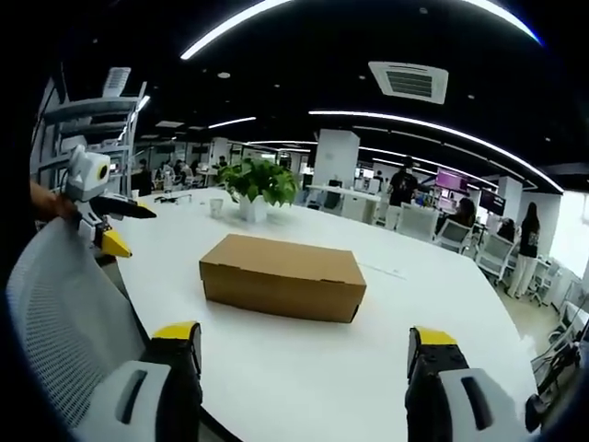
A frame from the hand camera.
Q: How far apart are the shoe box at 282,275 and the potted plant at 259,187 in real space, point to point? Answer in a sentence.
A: That's roughly 57.7 cm.
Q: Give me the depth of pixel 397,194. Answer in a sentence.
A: Pixel 397,194 sits about 261.4 cm away.
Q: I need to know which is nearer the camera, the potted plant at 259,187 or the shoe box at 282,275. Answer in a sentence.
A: Pretty sure it's the shoe box.
